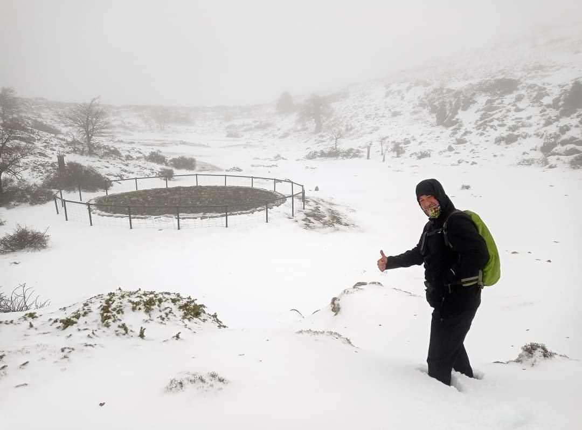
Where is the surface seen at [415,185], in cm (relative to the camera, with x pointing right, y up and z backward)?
(972, 232, -2388)

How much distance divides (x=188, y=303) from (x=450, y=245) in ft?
13.2

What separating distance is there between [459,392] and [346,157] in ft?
119

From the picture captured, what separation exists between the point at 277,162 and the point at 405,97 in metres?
35.9

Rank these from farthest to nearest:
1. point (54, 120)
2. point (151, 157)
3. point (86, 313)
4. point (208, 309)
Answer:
point (54, 120) > point (151, 157) > point (208, 309) > point (86, 313)

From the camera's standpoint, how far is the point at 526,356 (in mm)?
3611

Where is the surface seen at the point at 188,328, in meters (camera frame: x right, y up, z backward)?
(-1.38, -1.52, -4.11)

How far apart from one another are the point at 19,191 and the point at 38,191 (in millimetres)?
752

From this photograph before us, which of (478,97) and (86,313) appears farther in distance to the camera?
(478,97)

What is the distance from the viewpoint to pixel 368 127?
50.6 meters

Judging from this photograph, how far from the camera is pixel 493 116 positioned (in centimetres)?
3766

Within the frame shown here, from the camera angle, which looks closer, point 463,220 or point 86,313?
point 463,220

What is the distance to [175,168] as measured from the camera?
90.8 feet

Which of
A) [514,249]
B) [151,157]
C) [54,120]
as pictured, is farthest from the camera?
[54,120]

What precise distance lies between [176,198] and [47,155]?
1256 cm

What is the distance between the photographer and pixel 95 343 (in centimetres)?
334

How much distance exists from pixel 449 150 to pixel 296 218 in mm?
27188

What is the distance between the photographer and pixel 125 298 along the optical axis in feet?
15.2

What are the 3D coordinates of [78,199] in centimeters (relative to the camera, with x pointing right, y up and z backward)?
(-1145, 84, -1647)

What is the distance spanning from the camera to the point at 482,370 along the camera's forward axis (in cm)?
332

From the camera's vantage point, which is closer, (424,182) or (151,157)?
(424,182)

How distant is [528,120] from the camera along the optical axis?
113 ft

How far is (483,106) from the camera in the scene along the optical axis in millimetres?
41250
